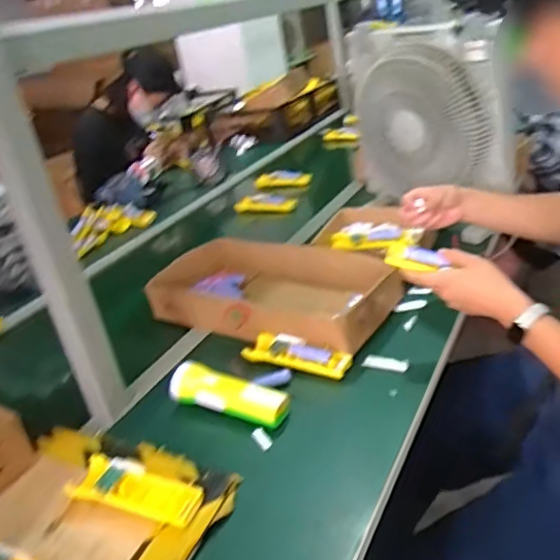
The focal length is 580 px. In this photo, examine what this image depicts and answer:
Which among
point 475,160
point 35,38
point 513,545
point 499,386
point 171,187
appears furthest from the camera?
point 171,187

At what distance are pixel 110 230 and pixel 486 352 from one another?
39.81 inches

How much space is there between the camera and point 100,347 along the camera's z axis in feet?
2.69

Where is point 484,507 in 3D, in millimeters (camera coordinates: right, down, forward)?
(285, 314, 822)

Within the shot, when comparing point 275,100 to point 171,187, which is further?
point 275,100

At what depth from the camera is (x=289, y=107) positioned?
2210 mm

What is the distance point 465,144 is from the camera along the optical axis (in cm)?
107.4

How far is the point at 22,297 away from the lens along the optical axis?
4.202ft

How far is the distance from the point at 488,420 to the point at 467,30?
0.68 metres

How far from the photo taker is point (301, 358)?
33.73 inches

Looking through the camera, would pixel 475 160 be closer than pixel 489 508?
No

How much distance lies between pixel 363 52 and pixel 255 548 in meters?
0.96

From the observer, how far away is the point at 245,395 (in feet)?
2.58

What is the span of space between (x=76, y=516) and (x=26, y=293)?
73.5 centimetres

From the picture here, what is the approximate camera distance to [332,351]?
33.59 inches

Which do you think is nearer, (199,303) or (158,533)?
(158,533)

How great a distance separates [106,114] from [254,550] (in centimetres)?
172.9

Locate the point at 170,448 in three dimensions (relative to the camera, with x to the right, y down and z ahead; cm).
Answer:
(-14.2, 21.7, 78.0)

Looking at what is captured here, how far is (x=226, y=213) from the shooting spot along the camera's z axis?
187.3 cm

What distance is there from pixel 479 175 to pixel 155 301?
0.65m

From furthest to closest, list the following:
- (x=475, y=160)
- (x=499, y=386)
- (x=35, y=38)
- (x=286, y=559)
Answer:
(x=475, y=160)
(x=499, y=386)
(x=35, y=38)
(x=286, y=559)

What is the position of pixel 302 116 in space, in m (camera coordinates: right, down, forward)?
(0.093, -0.666, 2.286)

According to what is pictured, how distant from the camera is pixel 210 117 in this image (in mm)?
2466
